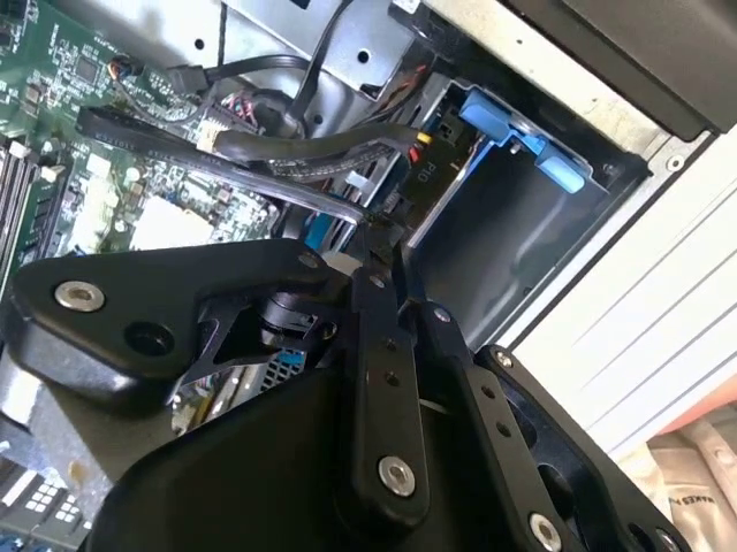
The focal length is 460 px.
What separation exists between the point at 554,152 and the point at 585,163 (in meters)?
0.01

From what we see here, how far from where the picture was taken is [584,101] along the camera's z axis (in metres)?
0.13

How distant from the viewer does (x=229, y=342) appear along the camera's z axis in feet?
0.33

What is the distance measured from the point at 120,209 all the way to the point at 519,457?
0.31m

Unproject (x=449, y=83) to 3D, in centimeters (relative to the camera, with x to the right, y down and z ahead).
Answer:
(2.6, -6.0, 14.2)

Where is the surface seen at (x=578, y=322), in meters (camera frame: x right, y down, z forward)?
(0.169, 0.038, 0.361)

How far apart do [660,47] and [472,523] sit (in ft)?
0.42

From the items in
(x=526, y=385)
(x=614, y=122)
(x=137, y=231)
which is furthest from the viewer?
(x=137, y=231)

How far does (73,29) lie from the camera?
0.26 m

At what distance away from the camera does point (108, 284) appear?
2.90 inches

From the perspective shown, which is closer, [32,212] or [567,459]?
[567,459]

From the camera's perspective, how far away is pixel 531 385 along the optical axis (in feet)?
0.35

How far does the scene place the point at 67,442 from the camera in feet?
0.20

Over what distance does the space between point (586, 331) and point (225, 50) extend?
33.1 centimetres

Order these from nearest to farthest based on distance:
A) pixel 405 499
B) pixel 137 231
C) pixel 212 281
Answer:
pixel 405 499
pixel 212 281
pixel 137 231

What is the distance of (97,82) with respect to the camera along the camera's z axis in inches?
10.65

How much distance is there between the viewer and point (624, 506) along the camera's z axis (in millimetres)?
81

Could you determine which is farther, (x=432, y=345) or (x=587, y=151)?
(x=587, y=151)

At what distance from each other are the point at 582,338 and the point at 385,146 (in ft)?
0.95

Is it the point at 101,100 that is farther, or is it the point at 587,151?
the point at 101,100

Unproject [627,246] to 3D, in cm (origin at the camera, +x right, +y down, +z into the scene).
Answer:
(18.9, -2.1, 32.9)

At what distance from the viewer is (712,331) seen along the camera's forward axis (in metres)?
0.36

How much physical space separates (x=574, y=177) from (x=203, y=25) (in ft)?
0.76
